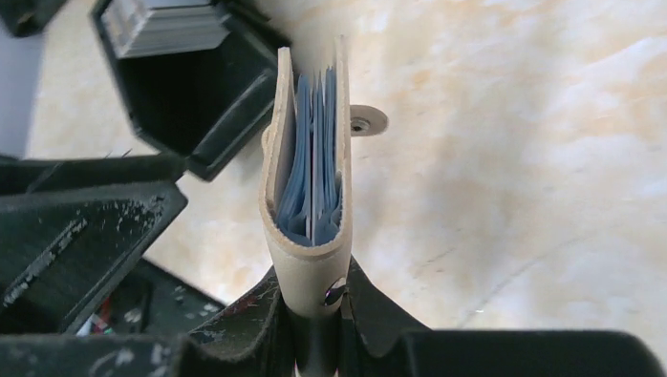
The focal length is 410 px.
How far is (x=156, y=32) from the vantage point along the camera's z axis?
0.330 m

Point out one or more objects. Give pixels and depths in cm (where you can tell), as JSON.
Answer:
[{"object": "tabletop", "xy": [547, 159], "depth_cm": 22.8}, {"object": "tan card holder", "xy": [306, 240]}]

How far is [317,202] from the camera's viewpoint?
0.296 feet

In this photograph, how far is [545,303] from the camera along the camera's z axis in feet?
0.731

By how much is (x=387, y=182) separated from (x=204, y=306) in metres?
0.207

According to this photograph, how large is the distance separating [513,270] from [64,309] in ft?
0.716

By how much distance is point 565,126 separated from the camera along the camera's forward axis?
0.735 ft

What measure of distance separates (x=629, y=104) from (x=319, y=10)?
0.713 ft

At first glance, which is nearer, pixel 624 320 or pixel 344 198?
pixel 344 198

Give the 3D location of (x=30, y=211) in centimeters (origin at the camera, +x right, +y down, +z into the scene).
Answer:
(-10.6, 0.8, 14.1)

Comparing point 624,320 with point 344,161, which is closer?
point 344,161

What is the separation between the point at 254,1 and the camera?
0.362m

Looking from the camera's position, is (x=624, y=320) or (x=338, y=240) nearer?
(x=338, y=240)

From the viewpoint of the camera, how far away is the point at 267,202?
0.086 metres

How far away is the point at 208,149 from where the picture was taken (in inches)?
12.67

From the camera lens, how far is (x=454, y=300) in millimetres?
250

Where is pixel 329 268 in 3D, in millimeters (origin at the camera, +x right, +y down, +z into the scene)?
(-1, 16, 83)

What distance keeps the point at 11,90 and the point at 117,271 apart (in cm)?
60.9
